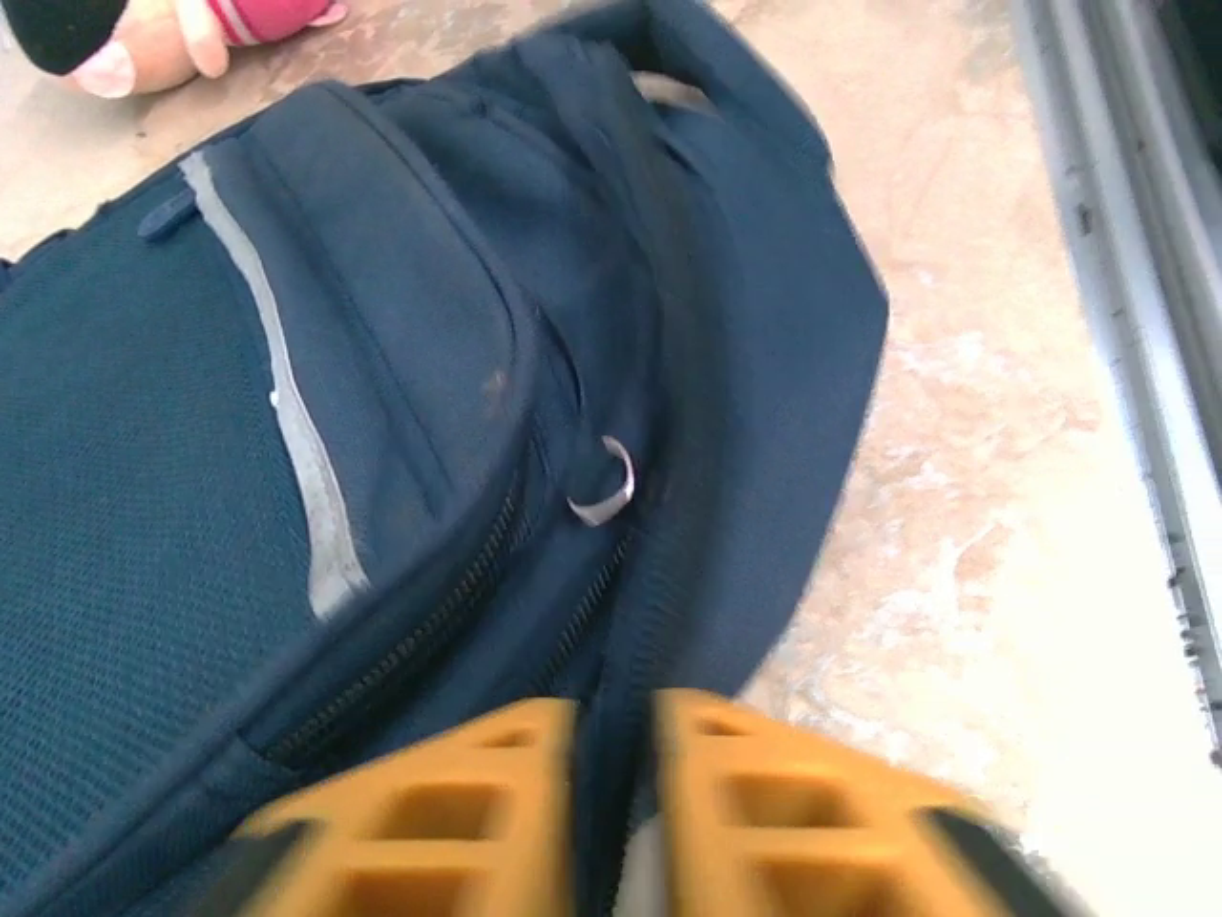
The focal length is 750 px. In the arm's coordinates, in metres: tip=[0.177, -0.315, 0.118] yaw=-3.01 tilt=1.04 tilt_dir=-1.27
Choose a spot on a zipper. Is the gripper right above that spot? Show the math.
Zipper: pixel (417, 648)
Going straight down, the gripper lands at: (609, 725)
Error right in the image ≈ -0.038 m
Error up in the image ≈ 0.017 m
Image right, in the arm's axes = (cos(yaw), sin(yaw)) = (cos(-3.01), sin(-3.01)) = (-0.991, -0.131)
Image up, in the arm's axes = (-sin(yaw), cos(yaw)) = (0.131, -0.991)
Move = error right * image right + error up * image up = -0.038 * (-0.991, -0.131) + 0.017 * (0.131, -0.991) = (0.040, -0.012) m
Target = tip + move = (0.177, -0.315) + (0.040, -0.012) = (0.217, -0.327) m
Distance to move = sqrt(0.040^2 + (-0.012)^2) = 0.042 m
Lined up (within 0.02 m)? 0.042 >= 0.02, so no
